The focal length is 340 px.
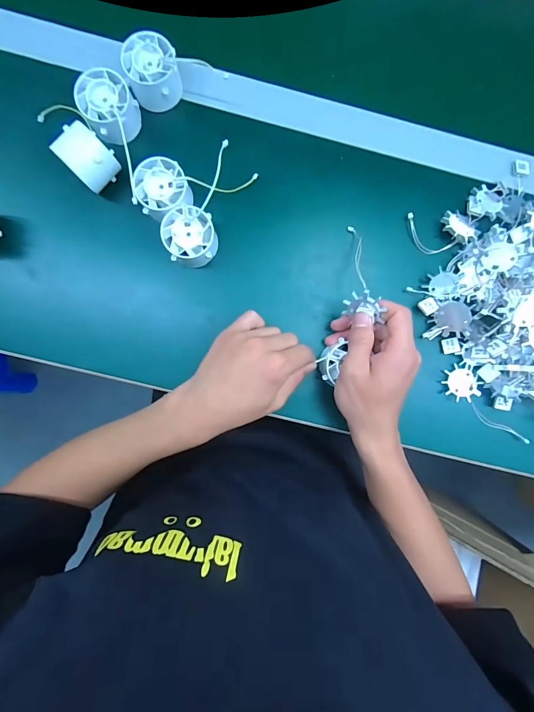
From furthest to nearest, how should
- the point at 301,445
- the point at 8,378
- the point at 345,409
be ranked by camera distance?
the point at 8,378
the point at 301,445
the point at 345,409

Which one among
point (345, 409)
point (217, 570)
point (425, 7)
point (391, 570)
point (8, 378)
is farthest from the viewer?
point (8, 378)

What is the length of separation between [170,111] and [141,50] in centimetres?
5.1

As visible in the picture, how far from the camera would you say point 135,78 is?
1.058 feet

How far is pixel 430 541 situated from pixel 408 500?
0.161 feet

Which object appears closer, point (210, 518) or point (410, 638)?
point (410, 638)

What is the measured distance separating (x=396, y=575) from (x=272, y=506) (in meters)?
0.10

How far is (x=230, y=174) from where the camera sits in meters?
0.39

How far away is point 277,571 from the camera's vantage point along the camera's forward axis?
0.22 m

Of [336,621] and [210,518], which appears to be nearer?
[336,621]

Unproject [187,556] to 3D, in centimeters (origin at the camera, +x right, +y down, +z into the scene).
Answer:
(-5.1, 12.9, 22.0)

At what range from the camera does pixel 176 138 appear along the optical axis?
0.37 meters

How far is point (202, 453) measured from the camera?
1.271 feet

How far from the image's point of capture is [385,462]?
1.043 ft

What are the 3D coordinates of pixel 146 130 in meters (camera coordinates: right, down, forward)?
(-0.127, -0.238, 0.359)

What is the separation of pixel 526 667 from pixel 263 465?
0.26 metres

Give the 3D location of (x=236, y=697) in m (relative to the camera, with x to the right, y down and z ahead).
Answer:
(-0.014, 0.161, 0.160)

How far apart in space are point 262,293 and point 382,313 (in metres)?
0.19

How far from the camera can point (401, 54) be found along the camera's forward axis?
67.9 centimetres

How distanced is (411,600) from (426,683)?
48mm

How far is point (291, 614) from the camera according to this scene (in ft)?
0.64

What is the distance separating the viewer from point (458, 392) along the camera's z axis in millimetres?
364
